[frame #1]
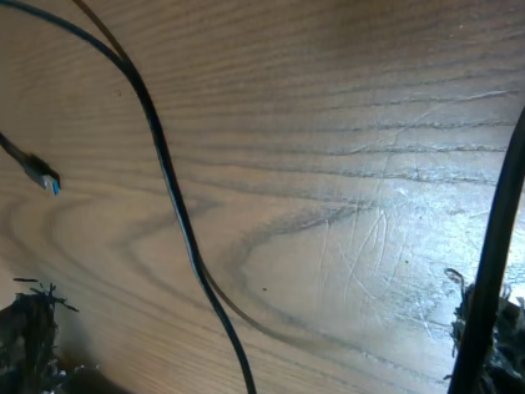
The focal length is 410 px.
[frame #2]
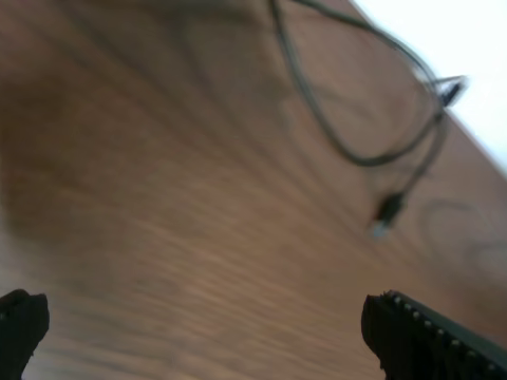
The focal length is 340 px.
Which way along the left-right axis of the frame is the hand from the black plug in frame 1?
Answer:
right
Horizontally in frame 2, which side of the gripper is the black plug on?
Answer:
right
